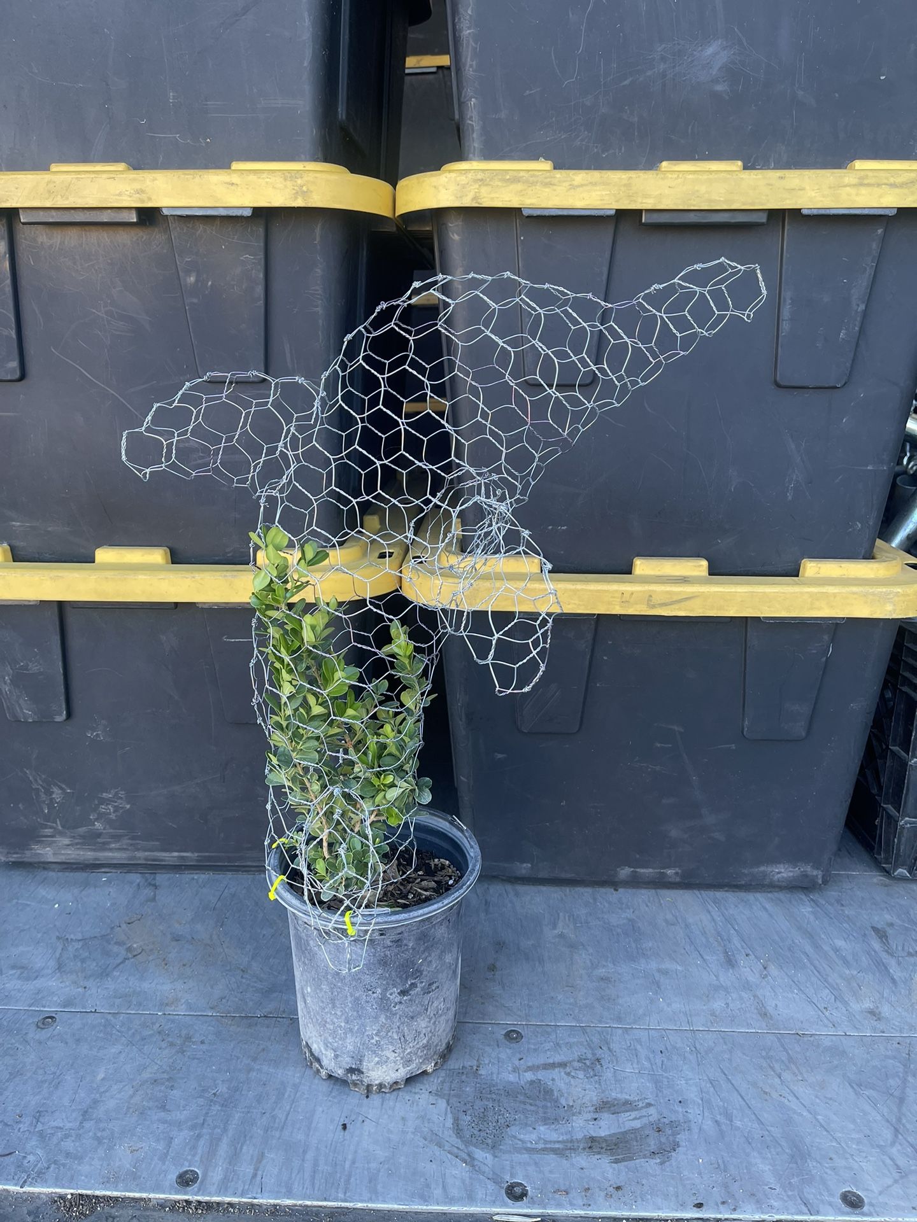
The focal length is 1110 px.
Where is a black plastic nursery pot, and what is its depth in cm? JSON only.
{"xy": [383, 973], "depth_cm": 85.6}
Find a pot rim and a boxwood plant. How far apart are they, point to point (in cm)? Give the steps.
Pot rim: at (397, 913), depth: about 83.2 cm
Boxwood plant: at (335, 729), depth: about 82.8 cm
Difference in the image plane: about 14.6 cm
Depth difference = 83.2 - 82.8 = 0.4 cm
Total distance = sqrt(difference in the image plane^2 + depth difference^2) = sqrt(14.6^2 + 0.4^2) = 14.6 cm
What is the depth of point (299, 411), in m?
0.951
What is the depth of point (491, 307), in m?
0.919
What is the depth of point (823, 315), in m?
0.922
